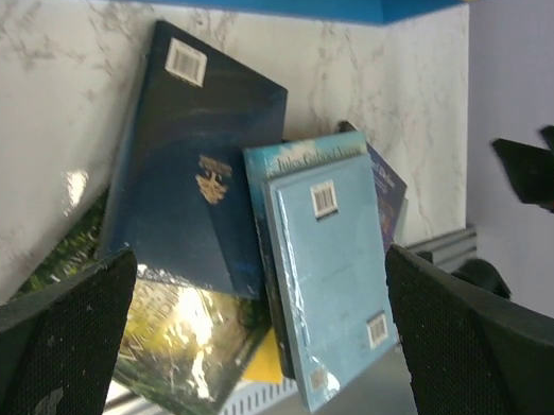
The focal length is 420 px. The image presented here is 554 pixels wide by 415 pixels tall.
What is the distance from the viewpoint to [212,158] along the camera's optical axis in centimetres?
36.5

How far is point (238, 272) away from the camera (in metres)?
0.375

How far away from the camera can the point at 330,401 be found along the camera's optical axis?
57.7 centimetres

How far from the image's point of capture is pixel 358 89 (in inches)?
22.44

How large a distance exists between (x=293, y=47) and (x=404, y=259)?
40.8 centimetres

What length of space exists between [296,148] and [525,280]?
0.673 meters

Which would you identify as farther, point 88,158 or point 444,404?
point 88,158

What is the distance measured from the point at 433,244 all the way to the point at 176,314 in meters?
0.532

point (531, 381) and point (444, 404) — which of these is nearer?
point (531, 381)

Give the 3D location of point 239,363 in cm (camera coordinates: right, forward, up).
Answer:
(-3.7, 40.6, -15.1)

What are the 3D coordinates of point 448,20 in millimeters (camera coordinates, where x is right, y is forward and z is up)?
(305, 735, 332)

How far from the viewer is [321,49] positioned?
0.512 meters

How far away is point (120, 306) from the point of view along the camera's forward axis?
132mm

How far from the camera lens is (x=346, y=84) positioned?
55.3 cm

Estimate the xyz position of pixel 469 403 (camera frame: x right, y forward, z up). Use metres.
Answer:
(0.040, 0.089, -0.041)

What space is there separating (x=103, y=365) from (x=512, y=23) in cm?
90.1

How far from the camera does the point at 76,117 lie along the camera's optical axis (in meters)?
0.323

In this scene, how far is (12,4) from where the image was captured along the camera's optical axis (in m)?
0.285

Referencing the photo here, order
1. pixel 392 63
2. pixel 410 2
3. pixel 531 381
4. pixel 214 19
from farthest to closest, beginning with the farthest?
pixel 392 63 → pixel 410 2 → pixel 214 19 → pixel 531 381

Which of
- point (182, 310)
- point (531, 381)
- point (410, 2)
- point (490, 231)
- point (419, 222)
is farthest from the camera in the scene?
point (490, 231)

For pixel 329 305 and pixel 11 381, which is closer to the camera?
pixel 11 381

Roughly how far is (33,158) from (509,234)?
83.6cm

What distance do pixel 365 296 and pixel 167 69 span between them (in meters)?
0.291
